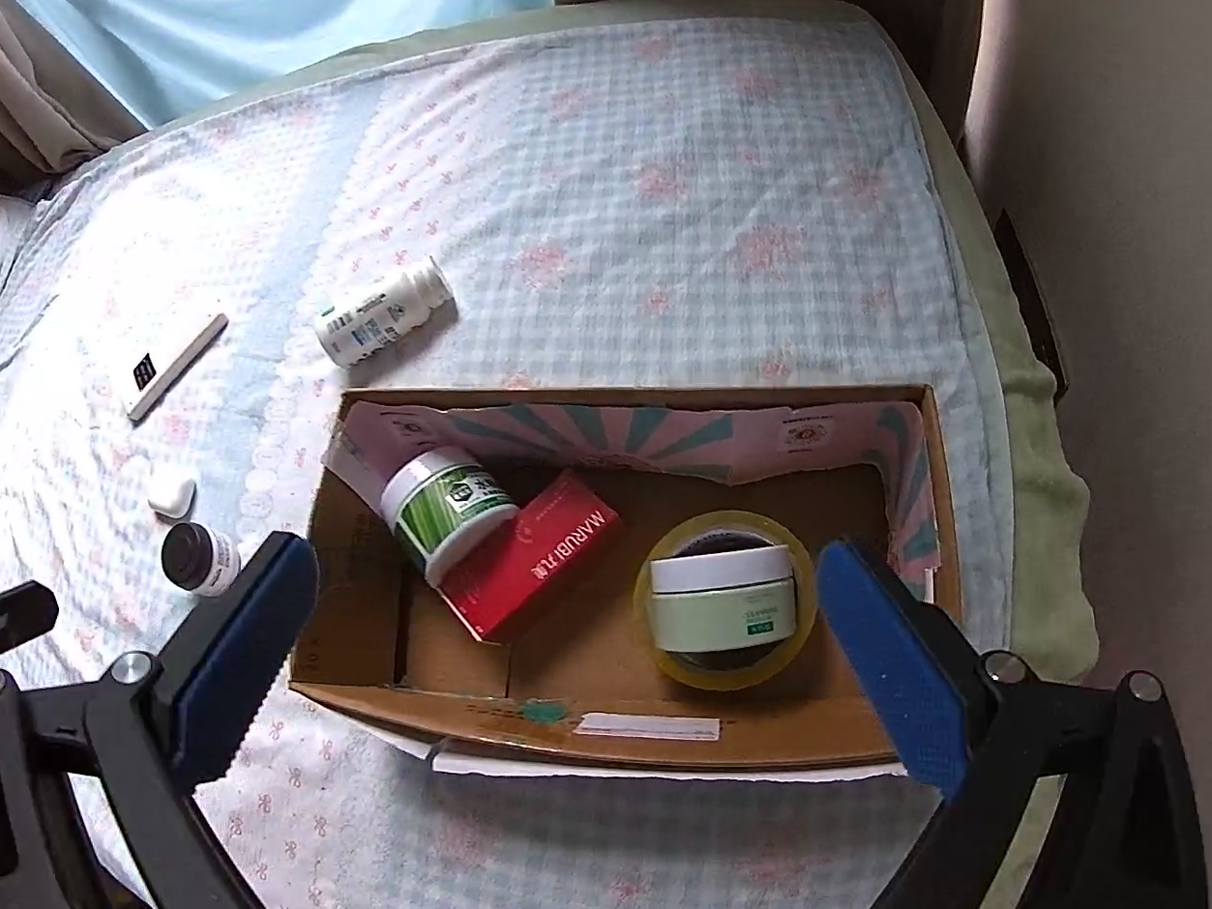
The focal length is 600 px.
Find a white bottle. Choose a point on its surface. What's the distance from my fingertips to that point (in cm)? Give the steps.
Where the fingertips would meet: at (568, 534), depth ~ 12.9 cm
White bottle: at (386, 310), depth ~ 43.0 cm
Forward = object depth - fingertip depth = 43.0 - 12.9 = 30.1 cm
Right of the fingertips ~ -13.4 cm
Down from the fingertips ~ -8.1 cm
Distance = sqrt(forward**2 + right**2 + down**2) = sqrt(30.1**2 + (-13.4)**2 + (-8.1)**2) = 33.9 cm
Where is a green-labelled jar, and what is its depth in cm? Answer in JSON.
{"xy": [446, 499], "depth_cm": 31.2}
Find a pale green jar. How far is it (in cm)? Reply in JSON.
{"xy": [722, 603], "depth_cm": 23.7}
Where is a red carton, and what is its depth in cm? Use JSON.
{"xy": [538, 557], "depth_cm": 31.3}
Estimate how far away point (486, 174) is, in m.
0.53
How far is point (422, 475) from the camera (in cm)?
32.2
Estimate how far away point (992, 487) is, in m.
0.29
